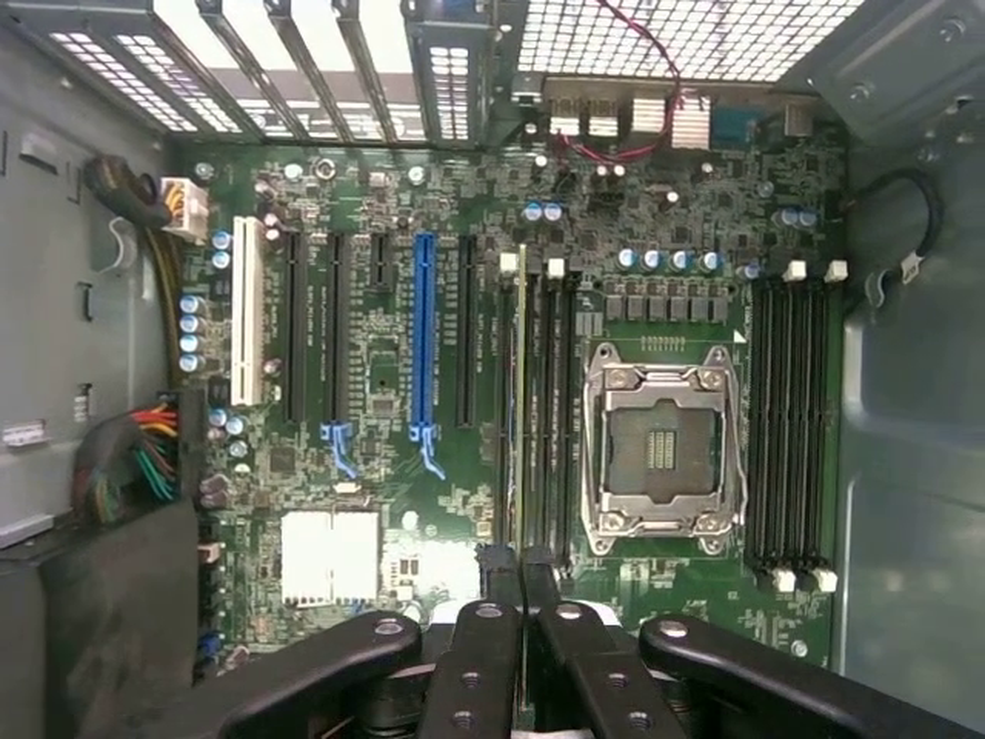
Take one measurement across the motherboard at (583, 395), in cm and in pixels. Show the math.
Actual span ~ 30.5 cm
Edges: (208, 395), (838, 395)
Apparent span = 838 - 208 = 630 px
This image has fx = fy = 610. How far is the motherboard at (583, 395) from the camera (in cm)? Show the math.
Depth = focal length * actual span / apparent span = 610 * 30.5 / 630 = 29.5 cm
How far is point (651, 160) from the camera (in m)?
0.294
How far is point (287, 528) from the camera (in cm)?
28.2
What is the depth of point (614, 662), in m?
0.088
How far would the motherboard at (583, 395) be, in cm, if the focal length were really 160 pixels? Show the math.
Depth = focal length * actual span / apparent span = 160 * 30.5 / 630 = 7.7 cm
